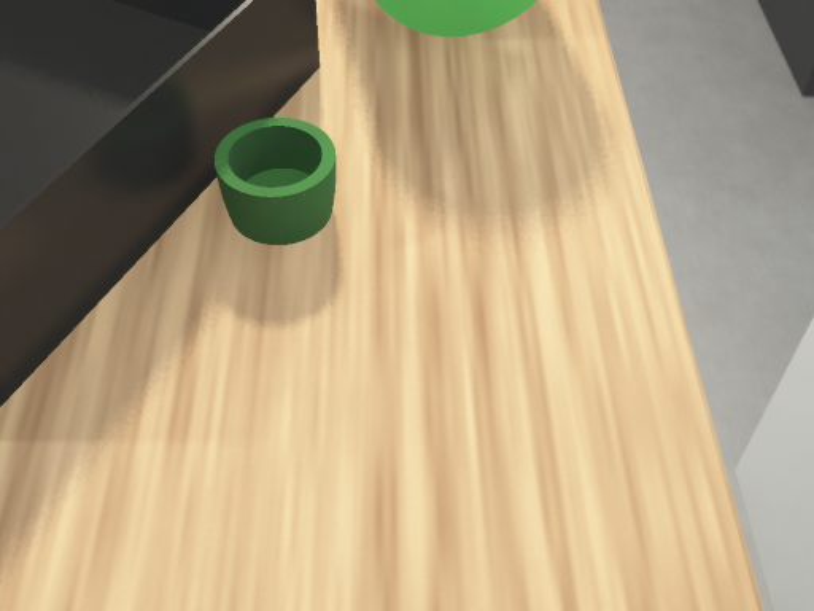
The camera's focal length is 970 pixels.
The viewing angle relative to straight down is 41 deg.
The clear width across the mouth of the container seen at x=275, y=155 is 2.5 cm.
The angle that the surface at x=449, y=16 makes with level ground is 90 deg.
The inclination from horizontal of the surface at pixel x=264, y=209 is 88 deg.
